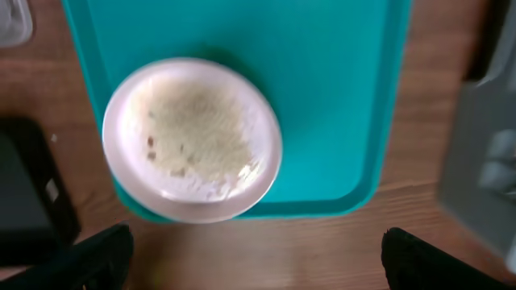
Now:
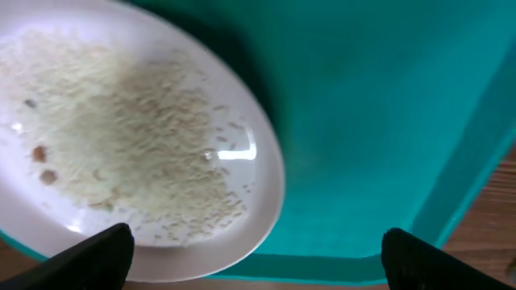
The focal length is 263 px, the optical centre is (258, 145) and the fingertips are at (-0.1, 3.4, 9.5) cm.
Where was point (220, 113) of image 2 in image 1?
[245, 109]
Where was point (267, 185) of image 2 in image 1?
[272, 148]
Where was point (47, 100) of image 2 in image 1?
[161, 111]
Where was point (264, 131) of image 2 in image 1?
[267, 115]
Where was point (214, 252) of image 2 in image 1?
[242, 199]
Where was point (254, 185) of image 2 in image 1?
[265, 150]
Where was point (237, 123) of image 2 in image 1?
[253, 114]
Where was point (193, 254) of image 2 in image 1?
[230, 203]
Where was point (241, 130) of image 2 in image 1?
[255, 117]
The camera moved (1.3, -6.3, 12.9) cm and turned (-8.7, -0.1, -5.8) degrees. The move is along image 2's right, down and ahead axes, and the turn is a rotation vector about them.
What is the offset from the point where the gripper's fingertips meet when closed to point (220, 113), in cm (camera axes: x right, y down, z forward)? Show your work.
In image 1: (245, 109)
Lens distortion: small
Corrected for the turn = (245, 109) rotated by (8.7, 0.1, 5.8) degrees = (251, 66)
Shift in y = 66 - 113 = -47 px
Pixels from centre = 66 - 145 = -79 px
Depth = (focal length · move down - pixels from centre · move ahead) / shift = (263 · (-6.3) - (-79) · 12.9) / (-47) = (-1656.9 - (-1019.1)) / (-47) = -637.8 / (-47) = 13.6 cm
Right of the camera = (x - centre x) · depth / focal length = (220 - 258) · 13.6 / 263 = -2.0 cm
Down from the camera = (y - centre y) · depth / focal length = (113 - 145) · 13.6 / 263 = -1.7 cm
From the fingertips = (right, down, depth) - fingertips = (-2.0, -1.7, 13.6) - (-0.1, 3.4, 9.5) = (-1.9, -5.1, 4.1) cm
Would the fingertips close on that exact spot? no
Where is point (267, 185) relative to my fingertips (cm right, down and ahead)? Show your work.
In image 1: (272, 148)
Lens distortion: small
Corrected for the turn = (272, 148) rotated by (8.7, 0.1, 5.8) degrees = (274, 109)
Shift in y = 109 - 185 = -76 px
Pixels from centre = 109 - 145 = -36 px
Depth = (focal length · move down - pixels from centre · move ahead) / shift = (263 · (-6.3) - (-36) · 12.9) / (-76) = (-1656.9 - (-464.4)) / (-76) = -1192.5 / (-76) = 15.7 cm
Right of the camera = (x - centre x) · depth / focal length = (267 - 258) · 15.7 / 263 = 0.5 cm
Down from the camera = (y - centre y) · depth / focal length = (185 - 145) · 15.7 / 263 = 2.4 cm
From the fingertips = (right, down, depth) - fingertips = (0.5, 2.4, 15.7) - (-0.1, 3.4, 9.5) = (0.6, -1.0, 6.2) cm
Would the fingertips close on that exact spot? no
